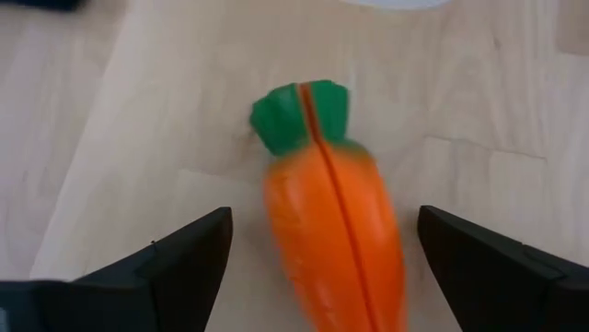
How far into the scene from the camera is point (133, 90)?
128 mm

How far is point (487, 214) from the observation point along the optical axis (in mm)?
112

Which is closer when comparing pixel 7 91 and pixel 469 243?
pixel 469 243

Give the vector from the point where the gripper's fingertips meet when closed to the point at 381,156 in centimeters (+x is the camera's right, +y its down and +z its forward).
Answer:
(2.3, -2.3, 0.9)

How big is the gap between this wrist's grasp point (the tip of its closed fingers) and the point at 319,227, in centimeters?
2.9

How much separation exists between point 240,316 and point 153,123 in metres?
0.09

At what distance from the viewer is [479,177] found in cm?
11.5

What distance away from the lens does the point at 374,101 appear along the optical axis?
0.12 meters

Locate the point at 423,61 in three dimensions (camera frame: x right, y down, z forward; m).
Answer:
(0.054, -0.045, 0.125)

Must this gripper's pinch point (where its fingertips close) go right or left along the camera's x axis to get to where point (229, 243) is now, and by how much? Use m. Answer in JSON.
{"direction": "left", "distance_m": 0.033}

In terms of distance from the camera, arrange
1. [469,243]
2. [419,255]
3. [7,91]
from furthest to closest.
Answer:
[7,91], [419,255], [469,243]

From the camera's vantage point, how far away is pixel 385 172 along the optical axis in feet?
0.38

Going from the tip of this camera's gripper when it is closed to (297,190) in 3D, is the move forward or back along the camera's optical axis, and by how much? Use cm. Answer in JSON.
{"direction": "back", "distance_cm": 2.5}

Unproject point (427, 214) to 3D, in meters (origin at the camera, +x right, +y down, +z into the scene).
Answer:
(0.044, 0.016, 0.099)

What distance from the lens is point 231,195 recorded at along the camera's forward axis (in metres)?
0.12

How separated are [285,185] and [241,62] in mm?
69

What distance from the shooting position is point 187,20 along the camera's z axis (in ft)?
0.43

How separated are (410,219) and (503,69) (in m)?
0.07

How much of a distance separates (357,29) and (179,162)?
0.09 m

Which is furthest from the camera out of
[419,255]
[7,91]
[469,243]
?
[7,91]

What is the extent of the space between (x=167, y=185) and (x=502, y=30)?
15.5cm

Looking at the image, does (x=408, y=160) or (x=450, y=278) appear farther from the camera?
(x=408, y=160)

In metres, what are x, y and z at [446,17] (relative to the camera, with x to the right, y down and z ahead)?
(0.066, -0.065, 0.128)

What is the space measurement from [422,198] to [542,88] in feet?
0.23

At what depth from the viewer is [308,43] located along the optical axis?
12.8 cm

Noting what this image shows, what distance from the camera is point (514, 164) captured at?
0.377 feet
